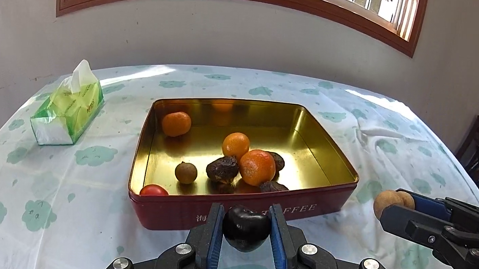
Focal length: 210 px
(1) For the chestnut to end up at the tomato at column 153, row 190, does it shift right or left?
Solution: Left
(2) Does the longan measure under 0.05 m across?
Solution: Yep
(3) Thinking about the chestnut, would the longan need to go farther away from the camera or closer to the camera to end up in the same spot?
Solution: Closer
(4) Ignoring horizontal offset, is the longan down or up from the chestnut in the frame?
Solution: Up
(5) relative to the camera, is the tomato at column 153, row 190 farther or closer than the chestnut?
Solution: Farther
